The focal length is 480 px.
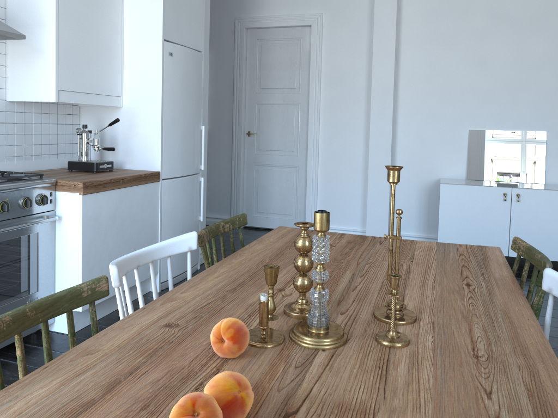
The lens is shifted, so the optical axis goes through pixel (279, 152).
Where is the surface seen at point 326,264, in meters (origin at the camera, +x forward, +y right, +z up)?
(1.77, 0.18, -0.42)

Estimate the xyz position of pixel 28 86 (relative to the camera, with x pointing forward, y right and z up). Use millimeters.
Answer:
(2933, -1534, 398)

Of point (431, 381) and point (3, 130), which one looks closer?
point (431, 381)

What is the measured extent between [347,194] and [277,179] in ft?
2.75

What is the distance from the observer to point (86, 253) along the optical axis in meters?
2.73

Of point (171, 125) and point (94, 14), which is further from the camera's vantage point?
point (171, 125)

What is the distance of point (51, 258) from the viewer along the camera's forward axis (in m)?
2.72

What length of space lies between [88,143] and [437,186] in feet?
11.2

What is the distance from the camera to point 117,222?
2.98m

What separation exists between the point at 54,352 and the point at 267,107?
3.60 metres

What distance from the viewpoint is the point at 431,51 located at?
493cm

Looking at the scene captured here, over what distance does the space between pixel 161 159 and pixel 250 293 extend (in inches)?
84.1

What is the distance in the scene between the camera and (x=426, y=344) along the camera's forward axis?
3.71 ft

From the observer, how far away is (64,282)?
2734 millimetres

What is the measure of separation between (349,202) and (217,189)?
1.59m

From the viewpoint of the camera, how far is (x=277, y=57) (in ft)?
18.1

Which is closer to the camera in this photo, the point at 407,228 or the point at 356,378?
the point at 356,378

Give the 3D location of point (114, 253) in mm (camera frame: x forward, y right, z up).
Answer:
(2968, -1016, -628)

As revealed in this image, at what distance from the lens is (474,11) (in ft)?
15.7

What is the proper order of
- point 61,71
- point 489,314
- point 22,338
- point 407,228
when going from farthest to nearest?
point 407,228 → point 61,71 → point 489,314 → point 22,338

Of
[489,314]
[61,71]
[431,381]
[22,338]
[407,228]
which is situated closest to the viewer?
[431,381]

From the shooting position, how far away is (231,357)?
1.03 meters

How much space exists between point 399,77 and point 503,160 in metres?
1.33
